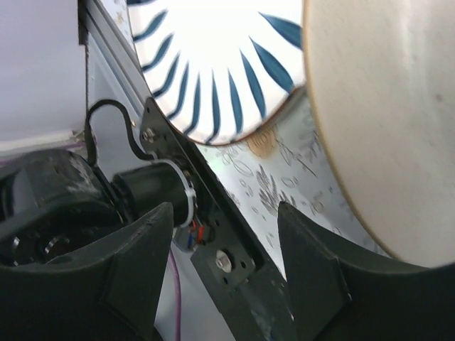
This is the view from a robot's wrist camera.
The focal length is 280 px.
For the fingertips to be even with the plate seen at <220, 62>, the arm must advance 94 millimeters.
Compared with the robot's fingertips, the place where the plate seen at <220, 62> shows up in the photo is higher.
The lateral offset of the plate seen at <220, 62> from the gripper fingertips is 4 millimeters left.
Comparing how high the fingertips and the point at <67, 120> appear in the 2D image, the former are lower.
